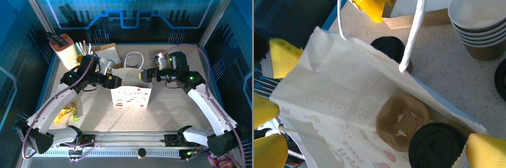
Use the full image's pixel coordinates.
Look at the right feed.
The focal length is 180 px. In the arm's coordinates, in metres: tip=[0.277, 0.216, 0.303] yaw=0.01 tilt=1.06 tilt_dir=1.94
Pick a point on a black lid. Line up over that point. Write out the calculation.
Black lid: pixel (435, 153)
Spot straight below the gripper: (451, 161)
Offset right in the image: about -0.019 m
Offset up in the image: about 0.011 m
Image right, in the arm's axes = (cos(yaw), sin(yaw)) = (cos(0.01), sin(0.01)) = (1.000, 0.010)
Image up, in the arm's axes = (-sin(yaw), cos(yaw)) = (-0.010, 1.000)
Move = offset right * image right + offset up * image up = -0.019 * (1.000, 0.010) + 0.011 * (-0.010, 1.000) = (-0.019, 0.011) m
New position = tip + move = (0.277, 0.216) + (-0.019, 0.011) = (0.258, 0.227) m
Length of the move = sqrt((-0.019)^2 + 0.011^2) = 0.022 m
Already lined up (within 0.02 m)? 0.022 >= 0.02, so no
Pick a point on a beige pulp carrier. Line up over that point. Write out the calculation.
Beige pulp carrier: pixel (402, 121)
Spot straight below the gripper: (451, 161)
Offset right in the image: about -0.100 m
Offset up in the image: about 0.085 m
Image right, in the arm's axes = (cos(yaw), sin(yaw)) = (cos(0.01), sin(0.01)) = (1.000, 0.010)
Image up, in the arm's axes = (-sin(yaw), cos(yaw)) = (-0.010, 1.000)
Move = offset right * image right + offset up * image up = -0.100 * (1.000, 0.010) + 0.085 * (-0.010, 1.000) = (-0.101, 0.084) m
New position = tip + move = (0.277, 0.216) + (-0.101, 0.084) = (0.176, 0.300) m
Length of the move = sqrt((-0.101)^2 + 0.084^2) = 0.131 m
Already lined up (within 0.02 m)? 0.131 >= 0.02, so no
